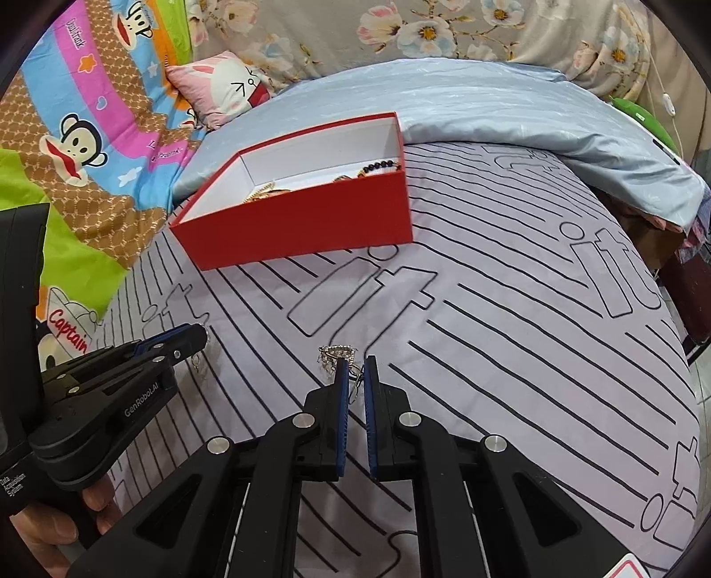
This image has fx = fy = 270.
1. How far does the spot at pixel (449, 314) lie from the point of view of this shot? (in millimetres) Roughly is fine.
~171 mm
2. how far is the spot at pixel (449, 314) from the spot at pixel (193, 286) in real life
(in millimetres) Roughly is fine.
~250 mm
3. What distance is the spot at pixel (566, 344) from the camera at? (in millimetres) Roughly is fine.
~135 mm
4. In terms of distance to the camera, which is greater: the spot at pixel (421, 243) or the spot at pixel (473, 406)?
the spot at pixel (421, 243)
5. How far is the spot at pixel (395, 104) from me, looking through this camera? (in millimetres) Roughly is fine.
~408 mm
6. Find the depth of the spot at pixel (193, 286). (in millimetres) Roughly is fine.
~258 mm
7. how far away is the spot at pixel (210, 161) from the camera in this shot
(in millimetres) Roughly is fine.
~444 mm
